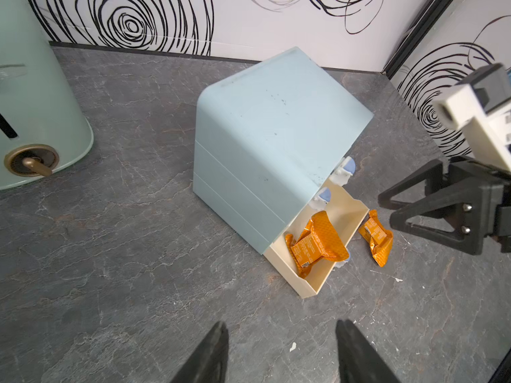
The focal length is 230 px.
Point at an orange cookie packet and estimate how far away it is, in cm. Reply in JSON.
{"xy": [319, 244], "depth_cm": 30.5}
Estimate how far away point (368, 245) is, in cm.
40.0
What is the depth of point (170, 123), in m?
0.37
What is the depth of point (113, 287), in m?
0.24
